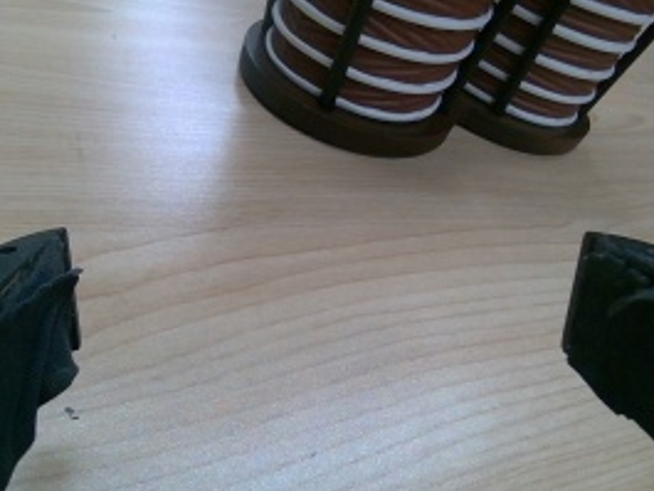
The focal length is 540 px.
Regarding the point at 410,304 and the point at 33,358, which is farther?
the point at 410,304

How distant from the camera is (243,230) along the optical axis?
0.175 metres

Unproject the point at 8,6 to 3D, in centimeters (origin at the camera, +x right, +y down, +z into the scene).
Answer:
(-14.1, -10.7, 22.2)

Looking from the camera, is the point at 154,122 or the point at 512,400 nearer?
the point at 512,400

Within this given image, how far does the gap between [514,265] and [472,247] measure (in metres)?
0.017

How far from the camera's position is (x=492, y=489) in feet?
0.462

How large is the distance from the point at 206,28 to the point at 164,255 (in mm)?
160

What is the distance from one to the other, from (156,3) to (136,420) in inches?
9.00

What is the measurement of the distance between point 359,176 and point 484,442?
0.368 feet

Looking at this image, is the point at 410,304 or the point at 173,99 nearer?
the point at 410,304

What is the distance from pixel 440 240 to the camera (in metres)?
0.209

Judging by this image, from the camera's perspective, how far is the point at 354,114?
228 millimetres

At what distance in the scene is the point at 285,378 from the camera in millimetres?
142

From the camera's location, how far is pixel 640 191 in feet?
0.983

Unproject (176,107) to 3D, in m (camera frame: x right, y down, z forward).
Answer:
(-0.061, -0.056, 0.211)

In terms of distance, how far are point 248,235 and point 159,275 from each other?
35 millimetres

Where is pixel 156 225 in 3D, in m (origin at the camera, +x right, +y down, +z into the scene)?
(-0.054, -0.006, 0.163)

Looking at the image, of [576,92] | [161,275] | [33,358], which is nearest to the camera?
[33,358]

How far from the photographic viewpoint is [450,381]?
0.530 feet

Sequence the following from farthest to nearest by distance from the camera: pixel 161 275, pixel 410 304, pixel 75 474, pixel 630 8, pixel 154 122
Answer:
pixel 630 8 → pixel 154 122 → pixel 410 304 → pixel 161 275 → pixel 75 474

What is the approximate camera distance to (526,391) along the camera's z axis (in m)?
0.169

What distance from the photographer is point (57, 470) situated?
106mm

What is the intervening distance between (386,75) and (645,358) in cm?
16.0
